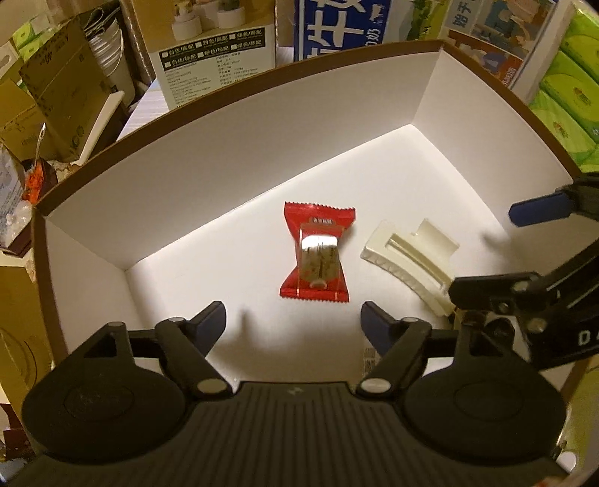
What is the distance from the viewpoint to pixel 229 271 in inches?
8.46

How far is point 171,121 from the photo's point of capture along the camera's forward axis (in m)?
0.13

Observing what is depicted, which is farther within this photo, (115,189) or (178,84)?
(178,84)

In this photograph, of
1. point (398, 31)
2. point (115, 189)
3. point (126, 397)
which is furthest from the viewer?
point (398, 31)

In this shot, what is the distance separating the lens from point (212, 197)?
206mm

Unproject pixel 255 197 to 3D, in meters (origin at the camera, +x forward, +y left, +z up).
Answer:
(0.240, 0.033, 0.035)

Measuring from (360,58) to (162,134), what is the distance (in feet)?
0.46

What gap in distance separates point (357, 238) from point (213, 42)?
23.5 centimetres

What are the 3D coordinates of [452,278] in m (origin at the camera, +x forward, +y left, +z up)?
(0.179, -0.116, -0.029)

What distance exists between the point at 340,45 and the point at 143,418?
12.81 inches

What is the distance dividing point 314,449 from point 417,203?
241 mm

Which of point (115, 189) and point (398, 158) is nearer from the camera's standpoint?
point (115, 189)

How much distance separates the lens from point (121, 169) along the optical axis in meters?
0.13

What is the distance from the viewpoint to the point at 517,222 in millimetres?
165

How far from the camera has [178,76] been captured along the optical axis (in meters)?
0.24

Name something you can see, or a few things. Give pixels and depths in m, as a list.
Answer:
- red foil candy wrapper [318, 252]: 0.189 m
- white-lined cardboard box [239, 149]: 0.180 m

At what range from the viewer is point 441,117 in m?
0.24

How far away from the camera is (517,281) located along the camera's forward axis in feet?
0.30
